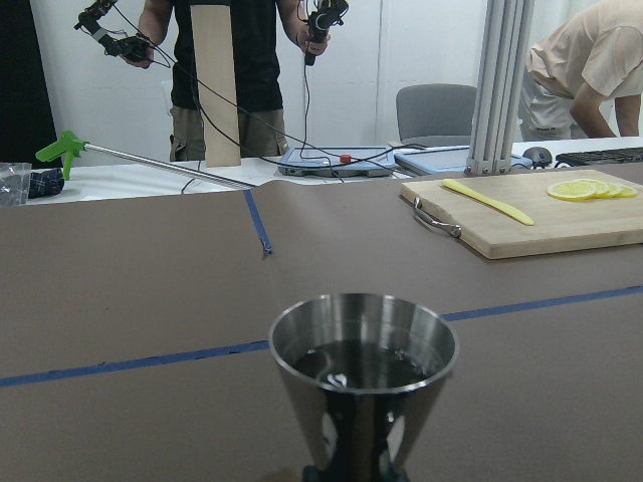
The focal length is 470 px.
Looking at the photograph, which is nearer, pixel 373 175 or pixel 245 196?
pixel 245 196

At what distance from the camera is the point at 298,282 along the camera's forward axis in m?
0.43

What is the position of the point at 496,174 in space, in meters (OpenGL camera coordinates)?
(0.283, 0.113, -0.756)

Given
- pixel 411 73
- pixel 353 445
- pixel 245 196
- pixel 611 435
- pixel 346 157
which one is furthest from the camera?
pixel 411 73

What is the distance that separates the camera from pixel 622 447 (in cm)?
25.2

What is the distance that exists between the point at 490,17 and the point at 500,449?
0.63 meters

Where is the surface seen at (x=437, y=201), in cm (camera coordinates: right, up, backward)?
(14.6, 5.4, -59.0)

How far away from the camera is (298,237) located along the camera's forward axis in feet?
1.74

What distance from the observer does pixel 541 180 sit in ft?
2.24

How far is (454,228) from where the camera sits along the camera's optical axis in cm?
52.3

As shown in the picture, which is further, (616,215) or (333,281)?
(616,215)

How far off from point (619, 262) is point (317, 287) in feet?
1.00

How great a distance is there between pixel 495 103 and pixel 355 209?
296 millimetres

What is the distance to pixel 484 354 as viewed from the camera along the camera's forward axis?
329 mm

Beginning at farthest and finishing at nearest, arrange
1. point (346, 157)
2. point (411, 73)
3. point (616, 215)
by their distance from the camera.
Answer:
point (411, 73), point (346, 157), point (616, 215)

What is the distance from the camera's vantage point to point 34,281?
0.43 m

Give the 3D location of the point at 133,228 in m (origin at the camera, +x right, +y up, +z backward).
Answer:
(-0.226, 0.018, -0.558)

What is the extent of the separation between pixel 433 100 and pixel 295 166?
134.8cm

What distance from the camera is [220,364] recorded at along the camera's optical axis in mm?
321

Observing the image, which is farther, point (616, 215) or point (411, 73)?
point (411, 73)

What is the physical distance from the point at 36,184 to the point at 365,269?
0.87m

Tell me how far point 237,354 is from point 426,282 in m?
0.19

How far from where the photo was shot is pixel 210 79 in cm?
118.5
